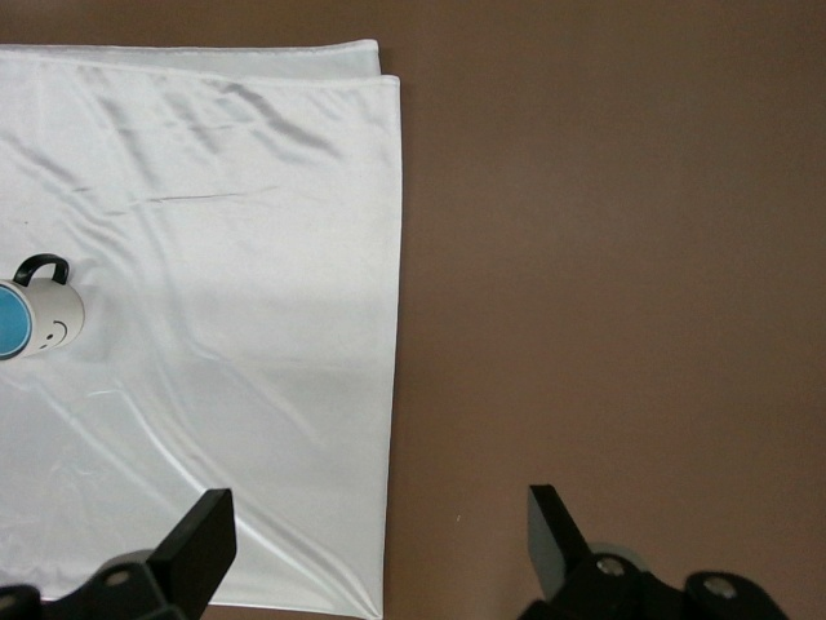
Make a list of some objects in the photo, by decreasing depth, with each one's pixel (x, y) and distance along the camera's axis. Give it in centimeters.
1. white cloth: [226, 224]; 59.6 cm
2. white mug: [36, 315]; 54.2 cm

